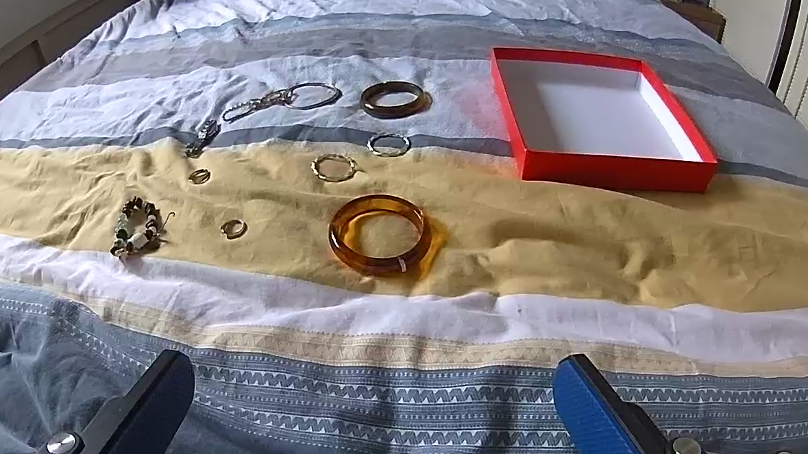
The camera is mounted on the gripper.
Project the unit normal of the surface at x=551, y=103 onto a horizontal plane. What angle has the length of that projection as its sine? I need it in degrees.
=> 3°
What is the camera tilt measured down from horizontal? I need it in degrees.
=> 45°
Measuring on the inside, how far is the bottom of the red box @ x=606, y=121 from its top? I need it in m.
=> 0.038 m
